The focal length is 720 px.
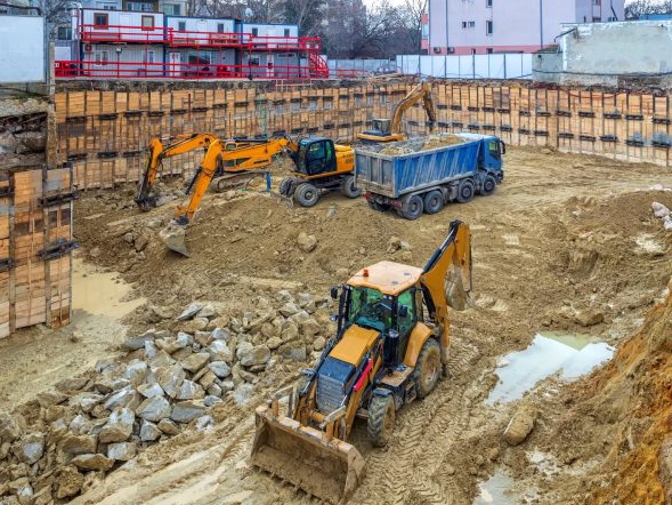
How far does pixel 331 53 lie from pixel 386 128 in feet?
123

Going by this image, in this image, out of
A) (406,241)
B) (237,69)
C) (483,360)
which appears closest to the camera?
(483,360)

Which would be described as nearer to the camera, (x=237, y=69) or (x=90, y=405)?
(x=90, y=405)

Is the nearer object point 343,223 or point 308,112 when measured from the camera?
point 343,223

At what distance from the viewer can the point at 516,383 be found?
11.9 m

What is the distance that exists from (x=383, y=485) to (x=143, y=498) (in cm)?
305

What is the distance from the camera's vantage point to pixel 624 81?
31565 millimetres

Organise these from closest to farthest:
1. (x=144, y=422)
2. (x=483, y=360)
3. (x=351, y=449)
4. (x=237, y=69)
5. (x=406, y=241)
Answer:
(x=351, y=449) < (x=144, y=422) < (x=483, y=360) < (x=406, y=241) < (x=237, y=69)

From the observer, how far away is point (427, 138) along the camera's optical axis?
22.1m

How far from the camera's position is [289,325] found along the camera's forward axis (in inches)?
531

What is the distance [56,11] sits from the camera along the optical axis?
1722 inches

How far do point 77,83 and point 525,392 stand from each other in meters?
20.1

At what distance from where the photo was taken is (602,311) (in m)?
14.4

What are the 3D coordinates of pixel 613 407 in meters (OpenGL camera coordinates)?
(3.71, -2.07, -9.55)

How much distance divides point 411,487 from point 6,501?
17.0 ft

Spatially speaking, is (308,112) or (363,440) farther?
(308,112)

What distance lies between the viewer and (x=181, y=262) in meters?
18.5

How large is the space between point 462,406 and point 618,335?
4.30m

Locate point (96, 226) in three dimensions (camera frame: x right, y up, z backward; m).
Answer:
(-7.25, 0.78, -21.82)

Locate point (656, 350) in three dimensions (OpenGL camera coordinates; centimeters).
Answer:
(414, -126, -921)

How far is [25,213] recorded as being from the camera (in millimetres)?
14294

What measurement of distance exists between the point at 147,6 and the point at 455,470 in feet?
149

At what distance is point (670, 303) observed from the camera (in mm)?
10045
